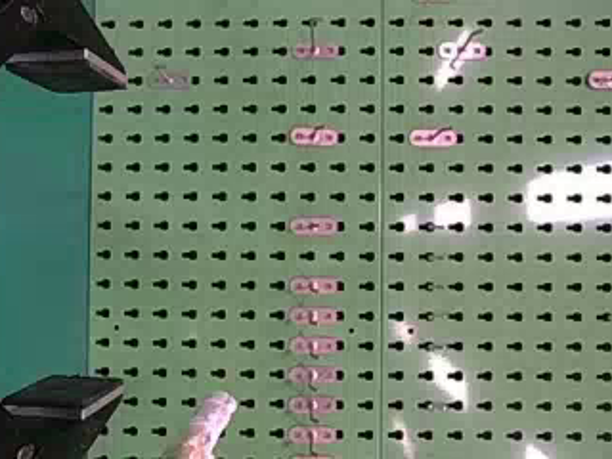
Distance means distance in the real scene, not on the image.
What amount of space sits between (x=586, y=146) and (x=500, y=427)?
1.624 ft

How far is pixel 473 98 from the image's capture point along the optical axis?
690mm

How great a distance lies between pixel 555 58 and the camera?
26.93 inches

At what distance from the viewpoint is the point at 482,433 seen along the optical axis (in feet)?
2.237

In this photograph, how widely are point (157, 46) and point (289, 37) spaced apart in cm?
22.8

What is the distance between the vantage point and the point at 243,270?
27.60 inches

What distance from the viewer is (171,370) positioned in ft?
2.304

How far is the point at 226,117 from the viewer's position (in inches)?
27.87

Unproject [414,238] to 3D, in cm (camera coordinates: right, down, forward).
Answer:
(18.2, 1.5, 68.9)

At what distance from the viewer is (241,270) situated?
701 millimetres

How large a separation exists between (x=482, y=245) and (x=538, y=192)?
0.427ft

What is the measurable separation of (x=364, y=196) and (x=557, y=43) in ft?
1.367

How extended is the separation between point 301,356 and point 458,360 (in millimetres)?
263

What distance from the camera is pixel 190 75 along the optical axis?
28.04 inches

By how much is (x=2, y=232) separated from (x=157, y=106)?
0.311 metres

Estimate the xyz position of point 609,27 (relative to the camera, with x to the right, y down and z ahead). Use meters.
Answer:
(0.514, -0.342, 0.680)

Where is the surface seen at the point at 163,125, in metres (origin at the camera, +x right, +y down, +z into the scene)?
(-0.243, -0.178, 0.713)

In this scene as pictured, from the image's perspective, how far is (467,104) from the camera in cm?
69.0
